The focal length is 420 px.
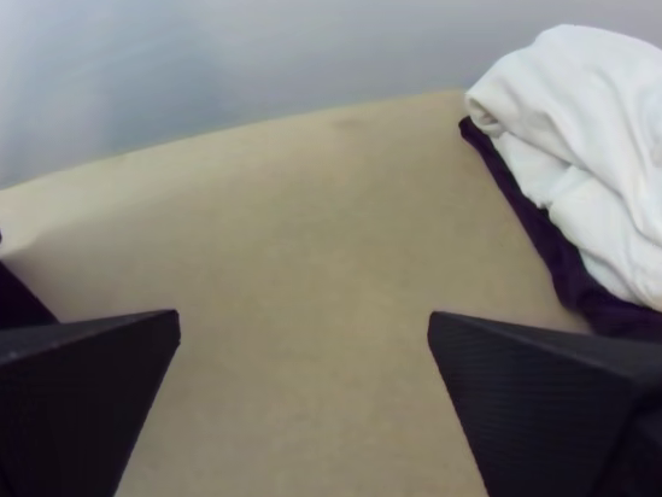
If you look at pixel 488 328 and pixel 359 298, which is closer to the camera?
pixel 488 328

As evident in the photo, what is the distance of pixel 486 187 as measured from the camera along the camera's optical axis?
32.0 cm

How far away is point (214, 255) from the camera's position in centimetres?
32.6

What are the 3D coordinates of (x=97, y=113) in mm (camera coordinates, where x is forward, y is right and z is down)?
(568, -378, -213)

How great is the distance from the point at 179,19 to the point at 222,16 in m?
0.062

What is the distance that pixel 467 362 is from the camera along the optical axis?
9.1cm

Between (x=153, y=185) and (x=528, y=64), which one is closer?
(x=528, y=64)

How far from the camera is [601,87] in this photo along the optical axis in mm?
223

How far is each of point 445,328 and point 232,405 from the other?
0.580 ft

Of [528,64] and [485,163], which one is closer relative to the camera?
[528,64]

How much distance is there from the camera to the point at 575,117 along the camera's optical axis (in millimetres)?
227

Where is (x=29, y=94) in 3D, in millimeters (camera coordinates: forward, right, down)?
(527, -508, -252)

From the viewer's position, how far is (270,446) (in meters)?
0.215

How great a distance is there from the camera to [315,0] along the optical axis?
0.461 meters

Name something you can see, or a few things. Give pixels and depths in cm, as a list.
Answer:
- dark folded cloth (614, 315): 20.0 cm

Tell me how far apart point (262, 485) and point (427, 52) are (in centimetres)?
53.6

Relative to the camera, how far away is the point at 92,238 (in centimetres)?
37.5

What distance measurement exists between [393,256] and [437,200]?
6.6cm
